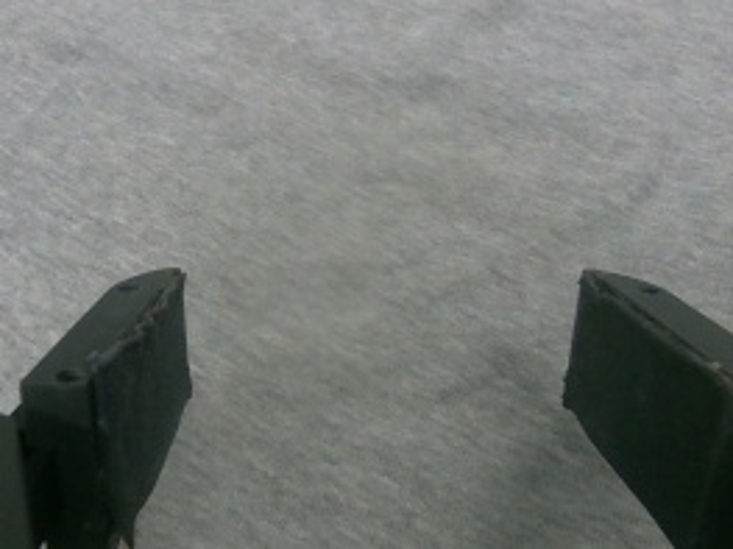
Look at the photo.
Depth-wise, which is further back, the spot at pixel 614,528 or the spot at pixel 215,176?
the spot at pixel 215,176
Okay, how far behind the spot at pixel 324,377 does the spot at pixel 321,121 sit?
3.0 centimeters
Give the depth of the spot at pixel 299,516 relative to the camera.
11.0 centimeters
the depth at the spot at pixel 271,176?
14.4 centimeters
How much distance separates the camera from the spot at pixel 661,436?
7.8 centimeters
